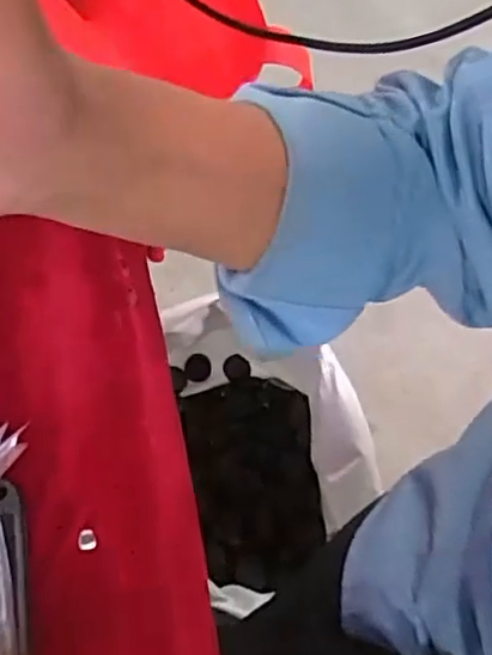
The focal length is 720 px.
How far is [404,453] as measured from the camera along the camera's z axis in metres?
1.126

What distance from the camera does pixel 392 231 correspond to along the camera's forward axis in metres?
0.326

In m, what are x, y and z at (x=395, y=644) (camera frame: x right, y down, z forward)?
(0.093, 0.199, 0.505)

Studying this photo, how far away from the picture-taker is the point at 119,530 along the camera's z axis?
0.405 metres

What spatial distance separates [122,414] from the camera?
0.425 metres

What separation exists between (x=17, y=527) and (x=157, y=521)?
0.075 metres

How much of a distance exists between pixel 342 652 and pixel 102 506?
204 millimetres

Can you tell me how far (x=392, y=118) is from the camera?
12.73 inches

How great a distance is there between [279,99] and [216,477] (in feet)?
2.036

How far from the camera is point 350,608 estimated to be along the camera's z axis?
52.1cm

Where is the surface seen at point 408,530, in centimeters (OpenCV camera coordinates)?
(11.0, 13.6, 53.7)

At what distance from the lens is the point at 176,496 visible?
0.420 meters

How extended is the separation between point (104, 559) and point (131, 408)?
8.2 cm

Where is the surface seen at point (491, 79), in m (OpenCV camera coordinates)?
(0.103, -0.106, 0.302)

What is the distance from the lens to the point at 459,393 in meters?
1.131

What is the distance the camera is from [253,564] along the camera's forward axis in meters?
0.837

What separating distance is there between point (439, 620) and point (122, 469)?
8.66 inches

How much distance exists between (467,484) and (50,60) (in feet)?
1.491
